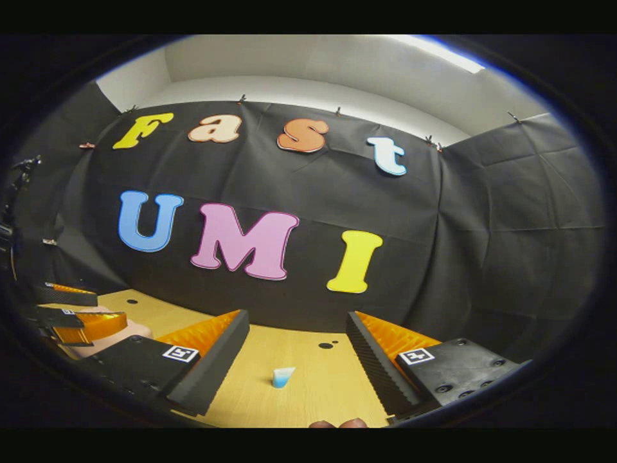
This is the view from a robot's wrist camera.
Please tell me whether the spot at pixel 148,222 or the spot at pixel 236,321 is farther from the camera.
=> The spot at pixel 148,222.
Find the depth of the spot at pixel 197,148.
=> 0.661m.
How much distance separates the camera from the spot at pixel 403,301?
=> 0.741m.
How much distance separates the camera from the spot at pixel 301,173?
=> 0.715m.
